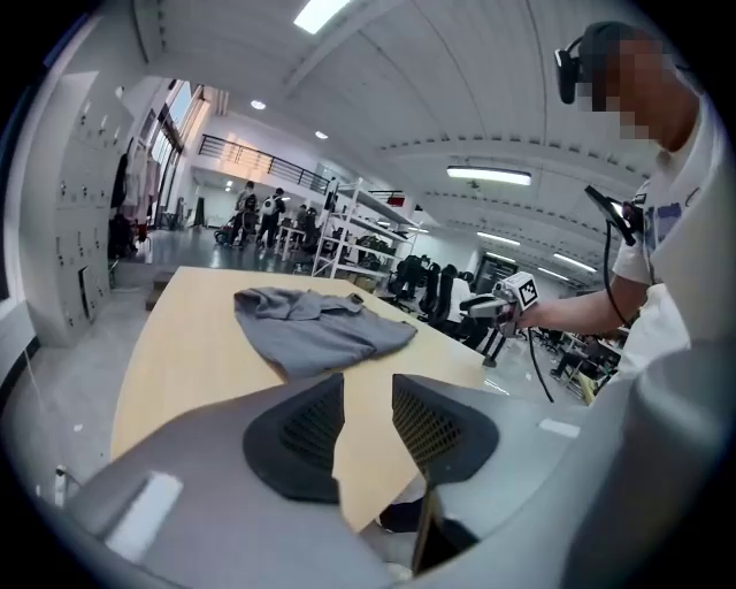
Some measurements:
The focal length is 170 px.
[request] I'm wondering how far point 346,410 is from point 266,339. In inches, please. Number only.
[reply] 9.4
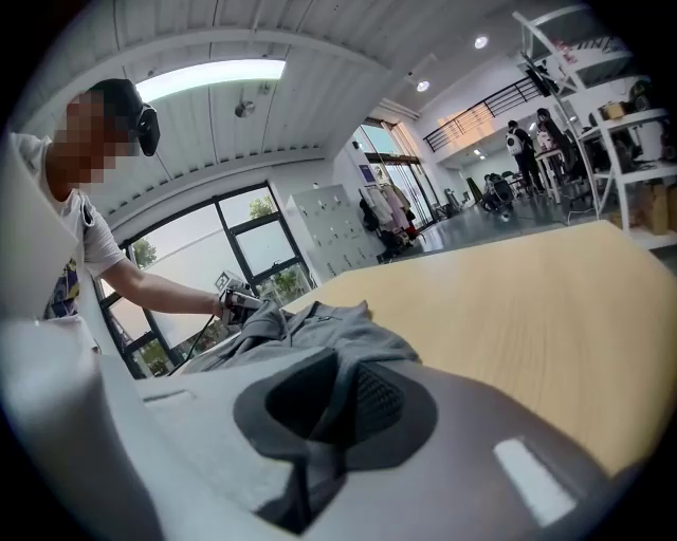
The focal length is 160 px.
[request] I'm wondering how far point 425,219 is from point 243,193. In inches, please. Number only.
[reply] 184.4
